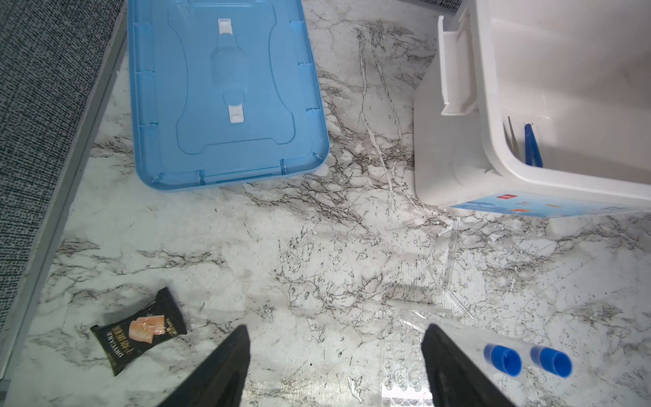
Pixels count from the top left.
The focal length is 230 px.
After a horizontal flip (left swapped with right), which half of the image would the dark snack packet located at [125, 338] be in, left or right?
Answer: right
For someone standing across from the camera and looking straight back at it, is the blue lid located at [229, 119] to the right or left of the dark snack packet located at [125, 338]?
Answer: left
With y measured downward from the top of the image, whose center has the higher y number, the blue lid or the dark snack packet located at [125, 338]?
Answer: the dark snack packet
